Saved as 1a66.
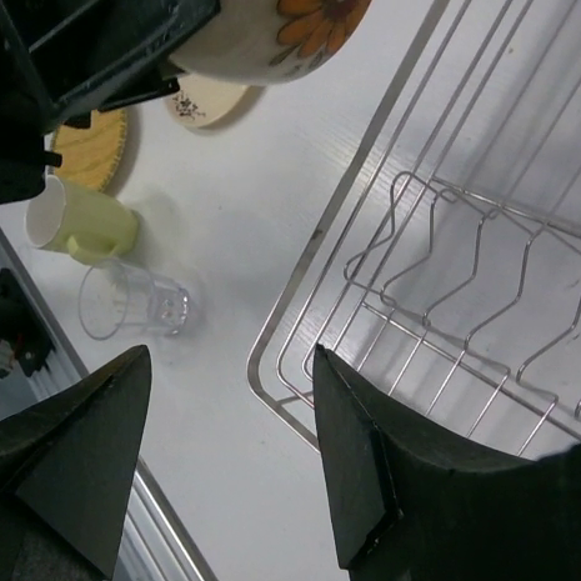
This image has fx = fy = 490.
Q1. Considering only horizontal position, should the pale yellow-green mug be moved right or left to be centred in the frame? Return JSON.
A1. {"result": "right"}

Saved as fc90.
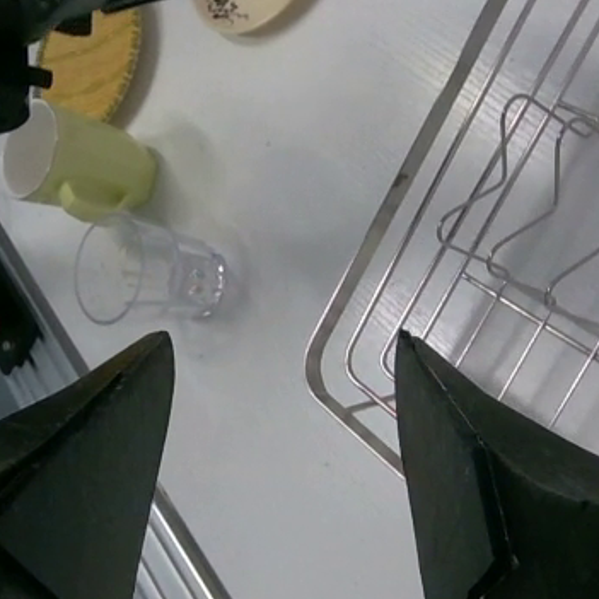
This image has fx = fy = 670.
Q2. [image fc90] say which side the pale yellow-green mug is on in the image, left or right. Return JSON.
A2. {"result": "left"}

